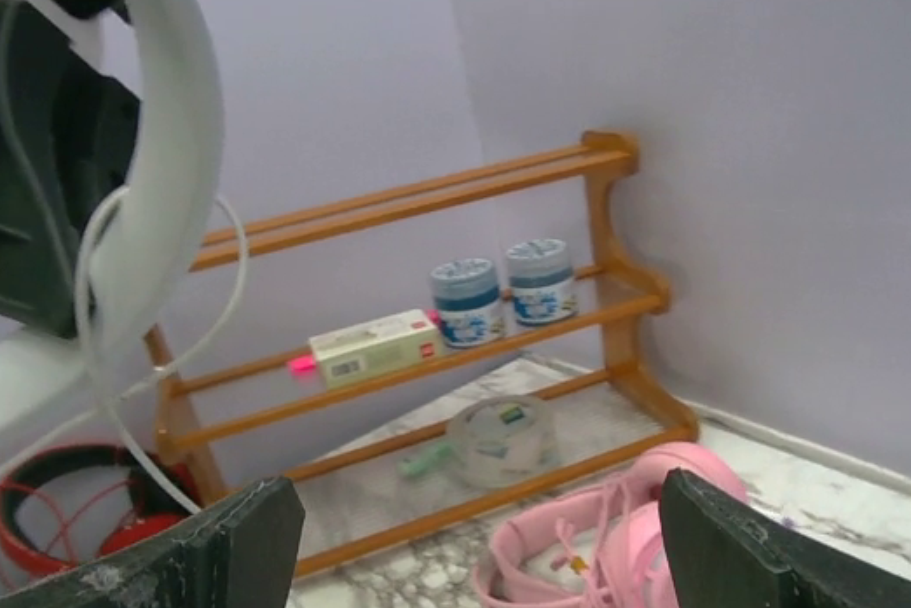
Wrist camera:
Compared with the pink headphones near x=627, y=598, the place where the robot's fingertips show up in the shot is higher.
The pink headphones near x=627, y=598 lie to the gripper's right.
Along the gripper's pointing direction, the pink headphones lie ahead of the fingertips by 0.111 m.
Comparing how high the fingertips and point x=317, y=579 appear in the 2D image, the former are higher.
